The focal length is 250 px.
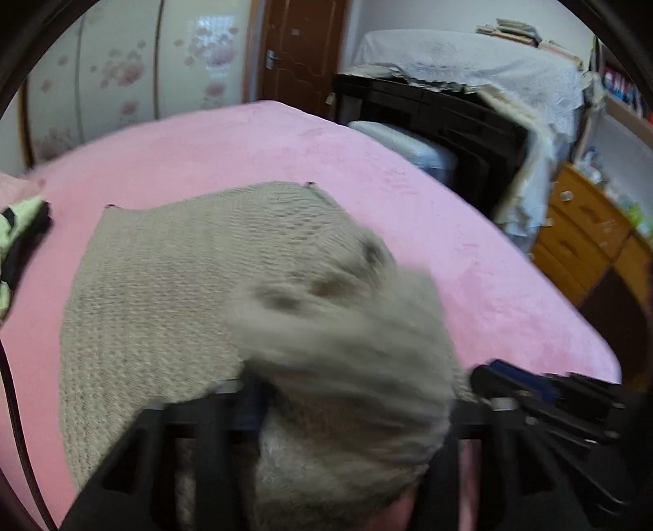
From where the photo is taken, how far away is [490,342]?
0.621ft

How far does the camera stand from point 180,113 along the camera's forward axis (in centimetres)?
134.8

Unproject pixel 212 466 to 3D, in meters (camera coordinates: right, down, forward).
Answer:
(-0.028, 0.048, 0.045)

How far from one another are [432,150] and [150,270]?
1231 mm

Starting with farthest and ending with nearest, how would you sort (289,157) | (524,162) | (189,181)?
(524,162), (289,157), (189,181)

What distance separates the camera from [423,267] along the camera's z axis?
0.245m

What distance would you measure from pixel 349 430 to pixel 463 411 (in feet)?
0.128

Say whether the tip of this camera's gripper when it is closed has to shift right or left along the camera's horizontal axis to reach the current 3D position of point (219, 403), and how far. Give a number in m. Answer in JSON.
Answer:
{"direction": "left", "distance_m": 0.035}

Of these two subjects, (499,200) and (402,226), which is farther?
(499,200)

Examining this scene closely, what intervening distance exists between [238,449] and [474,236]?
0.362 meters

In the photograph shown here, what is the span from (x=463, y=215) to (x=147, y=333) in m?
0.429

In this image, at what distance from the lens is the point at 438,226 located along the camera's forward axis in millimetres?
311

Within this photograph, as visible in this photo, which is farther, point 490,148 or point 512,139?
point 490,148

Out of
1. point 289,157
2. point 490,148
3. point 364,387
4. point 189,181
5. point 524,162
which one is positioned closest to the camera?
point 364,387

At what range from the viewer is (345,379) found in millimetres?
67

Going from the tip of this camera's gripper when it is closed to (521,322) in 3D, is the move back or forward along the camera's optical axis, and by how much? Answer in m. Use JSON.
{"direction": "forward", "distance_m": 0.077}

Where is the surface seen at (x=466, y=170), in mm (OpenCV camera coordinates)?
(740, -563, 1086)

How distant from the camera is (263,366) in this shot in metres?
0.075

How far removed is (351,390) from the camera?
0.214 feet

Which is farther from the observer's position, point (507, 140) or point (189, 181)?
point (507, 140)

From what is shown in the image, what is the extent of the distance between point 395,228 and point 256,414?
268 millimetres

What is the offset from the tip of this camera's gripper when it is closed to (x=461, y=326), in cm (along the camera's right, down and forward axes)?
(12.2, 0.9, 6.9)

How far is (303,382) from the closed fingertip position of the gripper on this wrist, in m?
0.061

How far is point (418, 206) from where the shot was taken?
34.5cm

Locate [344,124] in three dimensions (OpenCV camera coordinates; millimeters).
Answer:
(144, -1174, 1680)

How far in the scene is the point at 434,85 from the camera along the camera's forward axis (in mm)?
937

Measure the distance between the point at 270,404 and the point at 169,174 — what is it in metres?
0.455
